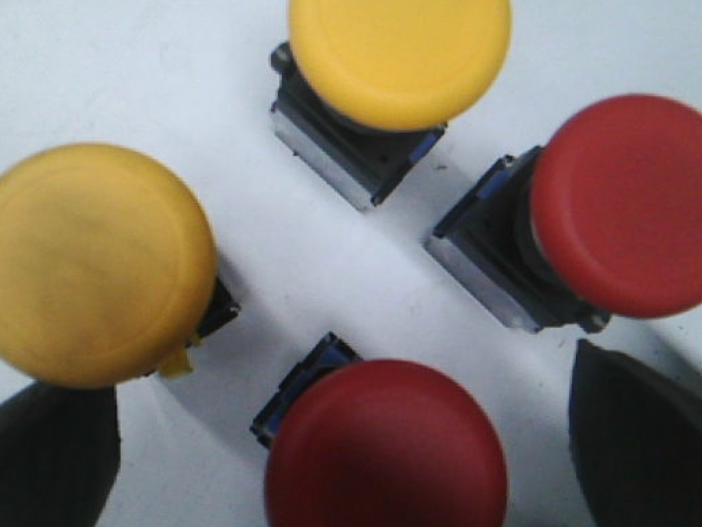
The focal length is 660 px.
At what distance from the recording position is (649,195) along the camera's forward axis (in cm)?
11.2

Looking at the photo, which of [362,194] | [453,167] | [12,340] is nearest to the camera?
[12,340]

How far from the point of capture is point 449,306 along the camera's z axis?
18.4cm

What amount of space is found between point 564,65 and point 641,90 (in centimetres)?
2.4

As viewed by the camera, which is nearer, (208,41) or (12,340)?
(12,340)

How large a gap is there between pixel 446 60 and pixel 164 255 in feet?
0.183

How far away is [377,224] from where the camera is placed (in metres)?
0.184

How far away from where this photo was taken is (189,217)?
0.104 meters

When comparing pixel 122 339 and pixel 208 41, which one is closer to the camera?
pixel 122 339

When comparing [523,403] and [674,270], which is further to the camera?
[523,403]

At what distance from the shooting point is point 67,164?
0.102 meters

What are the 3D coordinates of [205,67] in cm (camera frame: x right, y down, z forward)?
(-4.0, -5.4, 18.2)

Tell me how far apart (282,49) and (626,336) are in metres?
0.123

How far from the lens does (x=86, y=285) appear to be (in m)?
0.100

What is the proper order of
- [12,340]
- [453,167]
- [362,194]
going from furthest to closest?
[453,167] > [362,194] > [12,340]

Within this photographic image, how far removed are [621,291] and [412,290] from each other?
0.077m

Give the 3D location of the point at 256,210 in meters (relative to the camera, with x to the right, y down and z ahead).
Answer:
(-0.026, -0.014, 0.180)

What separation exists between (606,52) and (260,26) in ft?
0.333

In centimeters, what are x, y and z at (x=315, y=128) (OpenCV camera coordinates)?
(-0.8, -3.1, 14.9)

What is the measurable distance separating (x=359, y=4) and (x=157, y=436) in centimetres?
11.9

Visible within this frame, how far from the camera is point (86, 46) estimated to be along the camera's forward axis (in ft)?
0.587

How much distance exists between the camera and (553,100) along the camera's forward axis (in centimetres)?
19.4

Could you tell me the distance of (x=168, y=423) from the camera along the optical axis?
17.2 centimetres
